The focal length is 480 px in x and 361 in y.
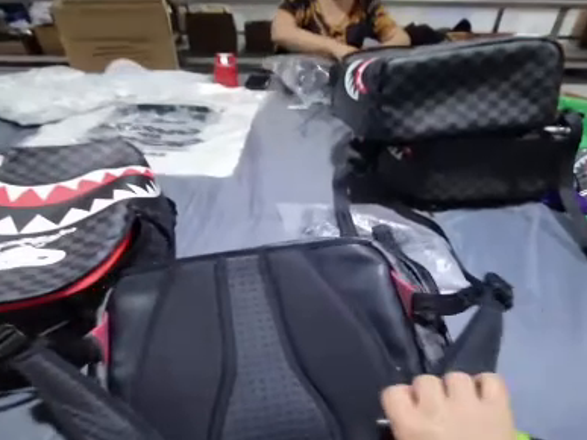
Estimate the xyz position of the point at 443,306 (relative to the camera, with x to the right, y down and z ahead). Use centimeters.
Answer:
(13.9, 10.8, 43.1)

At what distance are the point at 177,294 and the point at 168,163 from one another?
69.8 cm

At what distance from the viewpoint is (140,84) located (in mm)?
1561

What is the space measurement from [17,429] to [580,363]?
2.108 feet

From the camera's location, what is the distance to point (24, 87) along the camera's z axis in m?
1.400

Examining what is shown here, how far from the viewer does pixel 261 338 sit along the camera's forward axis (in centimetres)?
44.0

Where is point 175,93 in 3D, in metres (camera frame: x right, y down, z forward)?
(-0.359, -0.493, 1.567)

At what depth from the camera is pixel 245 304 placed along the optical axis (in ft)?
1.513

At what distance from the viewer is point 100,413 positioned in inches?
15.53

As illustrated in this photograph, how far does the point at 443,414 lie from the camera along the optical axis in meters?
0.291

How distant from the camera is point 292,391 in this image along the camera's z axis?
0.410 m

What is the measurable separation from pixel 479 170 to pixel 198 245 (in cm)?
52.4

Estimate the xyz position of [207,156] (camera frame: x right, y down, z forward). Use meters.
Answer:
(-0.196, -0.179, 1.144)

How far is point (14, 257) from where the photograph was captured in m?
0.586

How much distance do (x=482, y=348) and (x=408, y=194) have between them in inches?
19.04

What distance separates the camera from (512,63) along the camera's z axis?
2.401 ft
